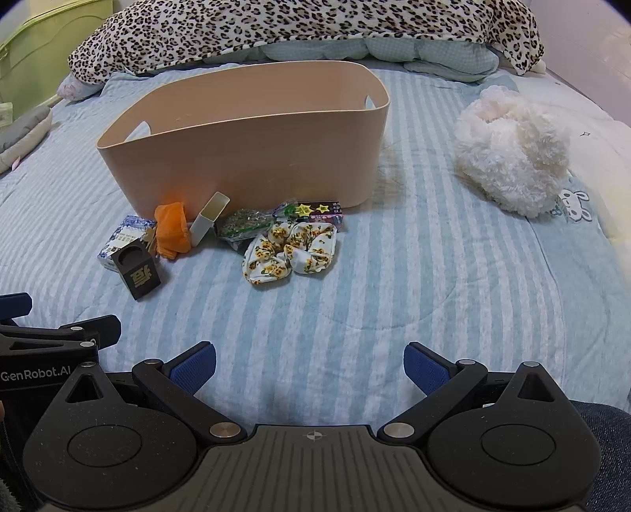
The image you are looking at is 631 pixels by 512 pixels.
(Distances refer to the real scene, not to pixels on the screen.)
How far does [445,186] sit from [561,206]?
16.4cm

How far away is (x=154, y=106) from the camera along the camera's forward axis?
1.031ft

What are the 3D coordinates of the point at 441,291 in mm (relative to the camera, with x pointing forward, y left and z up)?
(247, -113, -13)

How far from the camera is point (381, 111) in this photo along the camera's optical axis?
20.8 cm

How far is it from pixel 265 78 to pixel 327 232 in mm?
255

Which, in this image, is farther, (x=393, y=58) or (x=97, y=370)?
(x=393, y=58)

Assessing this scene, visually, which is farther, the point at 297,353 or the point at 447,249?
the point at 447,249

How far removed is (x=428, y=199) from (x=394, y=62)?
691 millimetres

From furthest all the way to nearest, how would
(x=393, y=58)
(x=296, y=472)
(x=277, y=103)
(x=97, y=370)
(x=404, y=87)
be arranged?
(x=393, y=58), (x=404, y=87), (x=277, y=103), (x=97, y=370), (x=296, y=472)

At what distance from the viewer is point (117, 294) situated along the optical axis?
24.7 cm

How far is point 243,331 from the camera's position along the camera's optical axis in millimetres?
234

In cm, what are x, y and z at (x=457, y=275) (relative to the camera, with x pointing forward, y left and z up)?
(25.5, -13.4, 0.1)

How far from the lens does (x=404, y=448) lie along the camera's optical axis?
0.052 m

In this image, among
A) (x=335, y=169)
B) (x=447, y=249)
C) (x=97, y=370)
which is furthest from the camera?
(x=447, y=249)

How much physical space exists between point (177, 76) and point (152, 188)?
2.232 feet

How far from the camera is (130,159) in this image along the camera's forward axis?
21.6 centimetres

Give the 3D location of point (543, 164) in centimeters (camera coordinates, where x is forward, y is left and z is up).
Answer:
(24.1, -25.9, 12.7)

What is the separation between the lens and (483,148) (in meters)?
0.273

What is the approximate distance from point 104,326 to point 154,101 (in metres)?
0.335

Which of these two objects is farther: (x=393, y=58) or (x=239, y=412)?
(x=393, y=58)

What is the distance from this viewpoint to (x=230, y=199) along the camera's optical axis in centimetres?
26.8

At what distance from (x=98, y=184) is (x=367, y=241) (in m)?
0.409

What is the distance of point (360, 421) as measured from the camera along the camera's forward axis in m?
0.194
